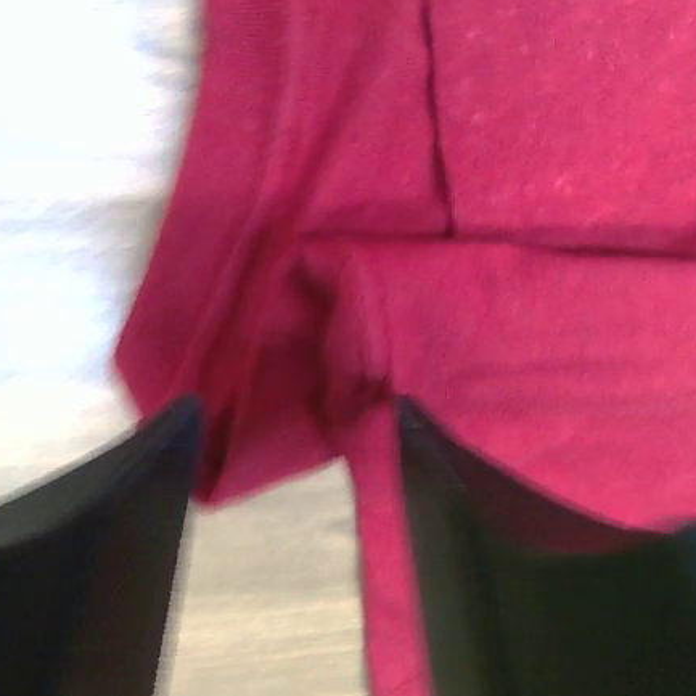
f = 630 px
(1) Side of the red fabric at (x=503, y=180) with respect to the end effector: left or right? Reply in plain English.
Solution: Easy: right.
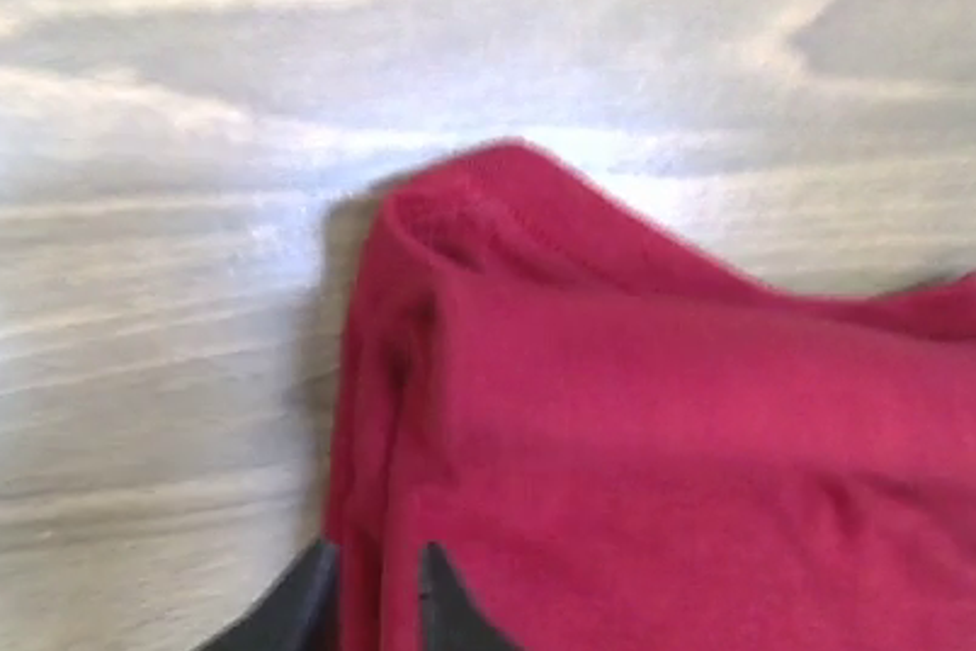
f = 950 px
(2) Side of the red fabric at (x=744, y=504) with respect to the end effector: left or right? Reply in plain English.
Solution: Easy: right.
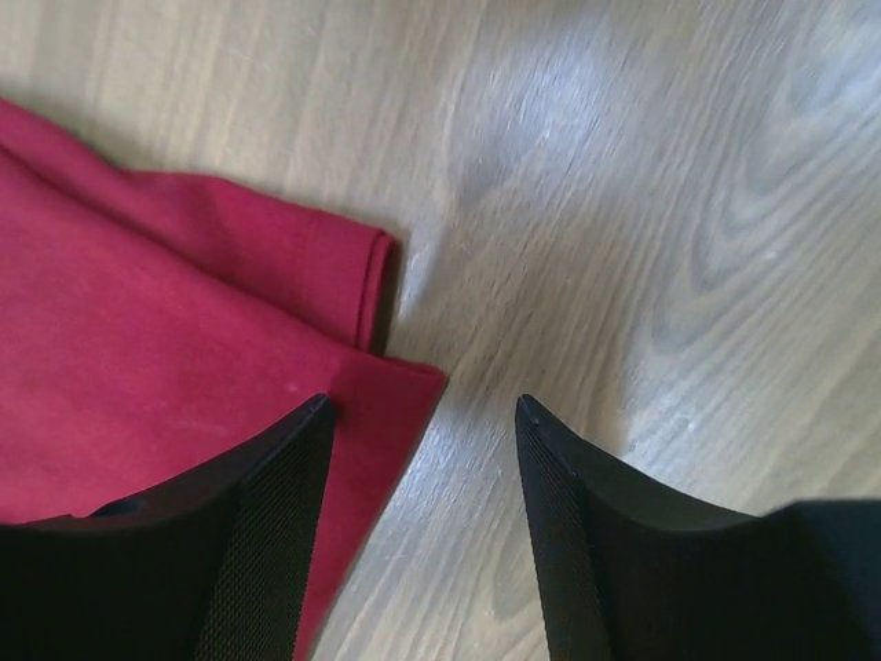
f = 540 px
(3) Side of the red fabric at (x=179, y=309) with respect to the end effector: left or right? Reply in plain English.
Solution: Easy: left.
